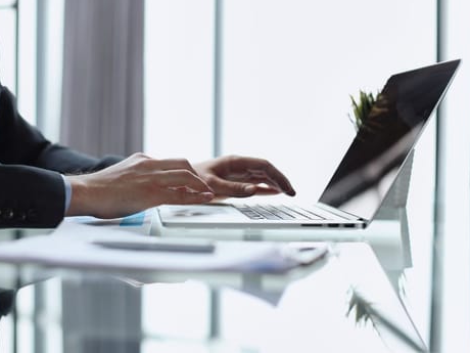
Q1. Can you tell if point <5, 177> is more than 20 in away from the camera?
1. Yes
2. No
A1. 1

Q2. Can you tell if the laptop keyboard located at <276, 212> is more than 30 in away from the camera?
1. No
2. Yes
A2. 2

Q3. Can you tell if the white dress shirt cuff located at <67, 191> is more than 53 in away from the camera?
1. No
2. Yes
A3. 1

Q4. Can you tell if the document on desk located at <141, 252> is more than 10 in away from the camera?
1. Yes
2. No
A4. 1

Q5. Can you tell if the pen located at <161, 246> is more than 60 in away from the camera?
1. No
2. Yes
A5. 1

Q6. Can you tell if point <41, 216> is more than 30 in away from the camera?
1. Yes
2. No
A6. 1

